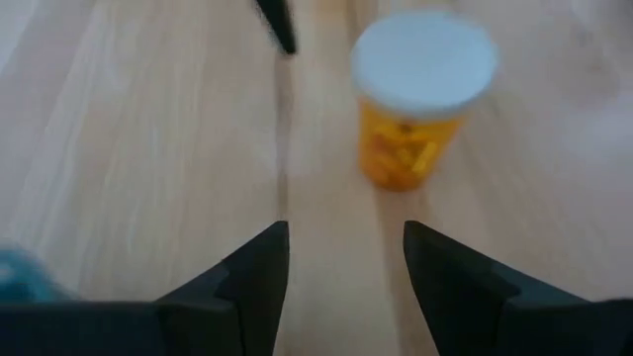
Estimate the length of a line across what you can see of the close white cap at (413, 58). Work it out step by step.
True size ≈ 4.5 cm
Edge pixels: (358, 40), (488, 84)
Apparent size = sqrt((488 - 358)^2 + (84 - 40)^2) = 137 px
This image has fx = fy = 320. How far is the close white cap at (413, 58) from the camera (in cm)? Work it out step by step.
Depth = focal length * true size / apparent size = 320 * 4.5 / 137 = 10.5 cm
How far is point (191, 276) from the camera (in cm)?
14.3
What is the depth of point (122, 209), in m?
0.16
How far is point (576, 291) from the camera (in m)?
0.13
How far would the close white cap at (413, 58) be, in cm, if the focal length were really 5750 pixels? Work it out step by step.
Depth = focal length * true size / apparent size = 5750 * 4.5 / 137 = 188.9 cm
